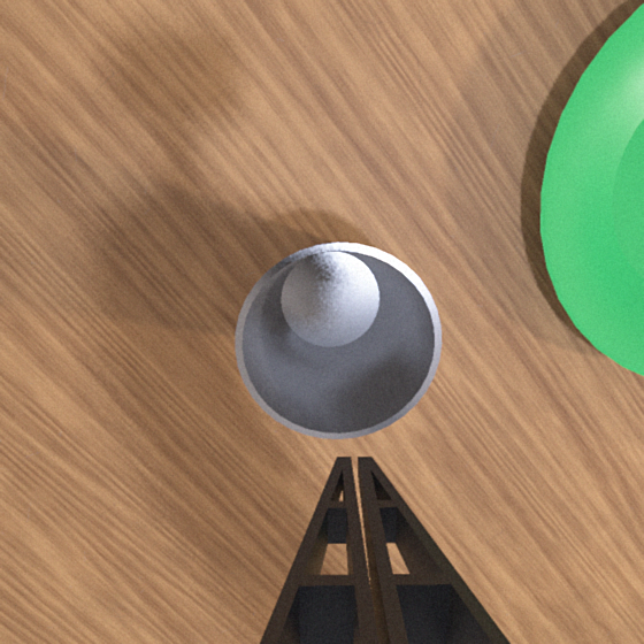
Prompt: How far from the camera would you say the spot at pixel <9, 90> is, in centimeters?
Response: approximately 27.4 cm

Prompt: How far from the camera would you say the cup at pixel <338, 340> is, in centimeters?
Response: approximately 31.3 cm

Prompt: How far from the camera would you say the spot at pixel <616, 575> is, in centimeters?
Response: approximately 37.2 cm

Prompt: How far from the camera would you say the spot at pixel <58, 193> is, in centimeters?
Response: approximately 28.9 cm

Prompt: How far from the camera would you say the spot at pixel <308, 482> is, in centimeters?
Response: approximately 34.4 cm

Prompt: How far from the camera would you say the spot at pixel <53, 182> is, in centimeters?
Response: approximately 28.7 cm

